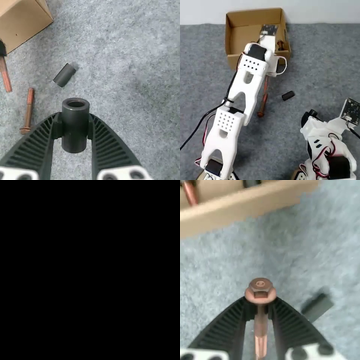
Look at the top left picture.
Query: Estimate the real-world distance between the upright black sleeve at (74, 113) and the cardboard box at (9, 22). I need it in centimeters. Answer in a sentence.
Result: It's about 23.8 centimetres.
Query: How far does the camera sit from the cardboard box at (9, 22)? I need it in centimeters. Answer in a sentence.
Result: It's roughly 27.4 centimetres from the lens.
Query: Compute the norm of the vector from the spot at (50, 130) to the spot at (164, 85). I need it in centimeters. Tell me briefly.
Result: Estimated: 15.6 centimetres.
